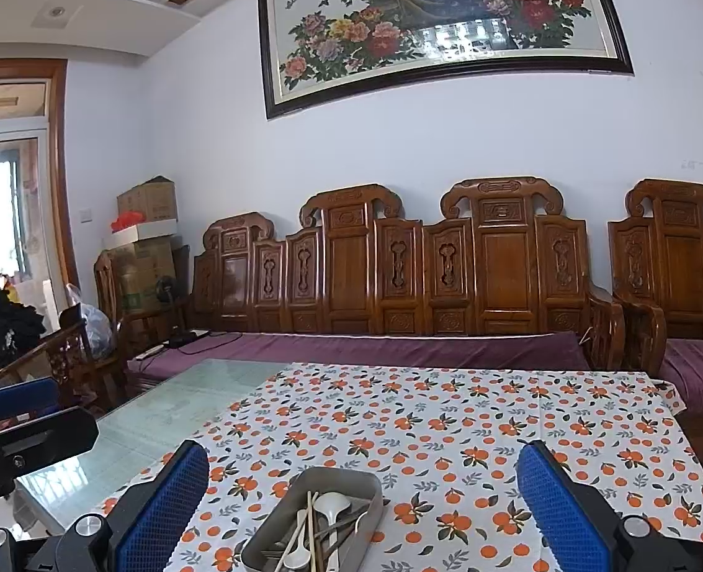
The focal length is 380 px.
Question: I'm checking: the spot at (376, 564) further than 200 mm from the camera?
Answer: yes

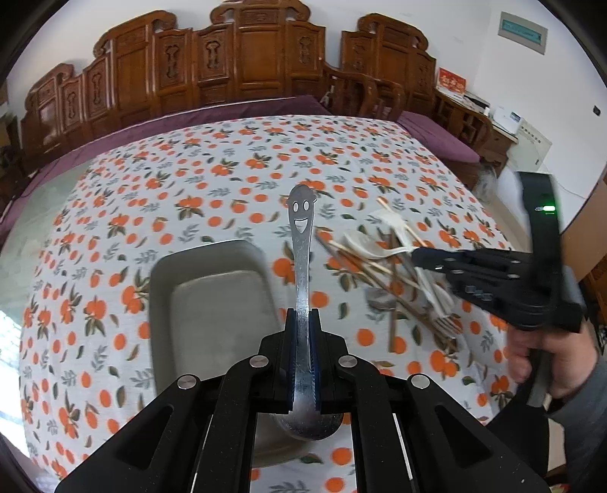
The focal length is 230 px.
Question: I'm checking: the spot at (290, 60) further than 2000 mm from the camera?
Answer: no

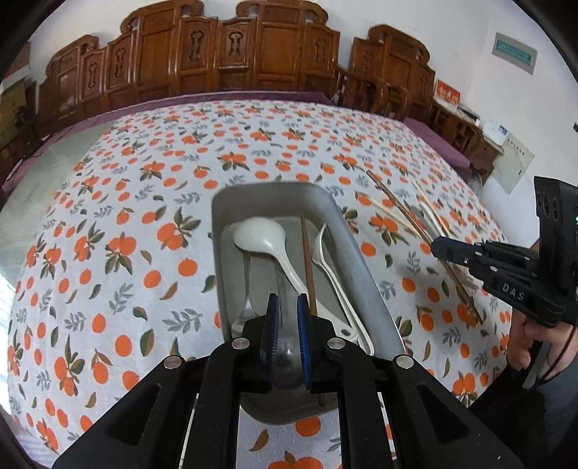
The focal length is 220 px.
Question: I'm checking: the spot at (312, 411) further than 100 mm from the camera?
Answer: yes

